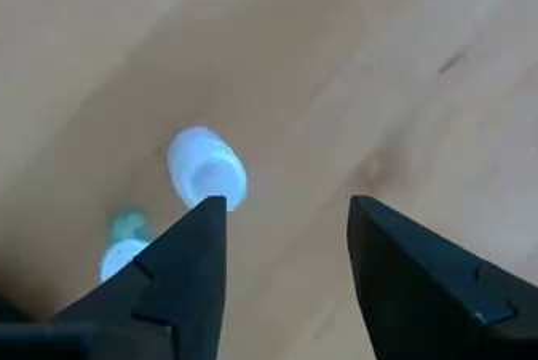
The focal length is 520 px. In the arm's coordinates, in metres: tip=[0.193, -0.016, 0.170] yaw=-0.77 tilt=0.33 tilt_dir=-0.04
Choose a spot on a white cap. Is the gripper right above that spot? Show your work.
White cap: pixel (206, 167)
Spot straight below the gripper: (175, 125)
Error right in the image: about 0.008 m
Error up in the image: about -0.014 m
Image right, in the arm's axes = (cos(yaw), sin(yaw)) = (cos(-0.77), sin(-0.77)) = (0.718, -0.696)
Image up, in the arm's axes = (-sin(yaw), cos(yaw)) = (0.696, 0.718)
Move = error right * image right + error up * image up = 0.008 * (0.718, -0.696) + (-0.014) * (0.696, 0.718) = (-0.004, -0.016) m
Target = tip + move = (0.193, -0.016) + (-0.004, -0.016) = (0.189, -0.032) m
Length of the move = sqrt((-0.004)^2 + (-0.016)^2) = 0.016 m
Lined up (within 0.02 m)? 0.016 < 0.02, so yes
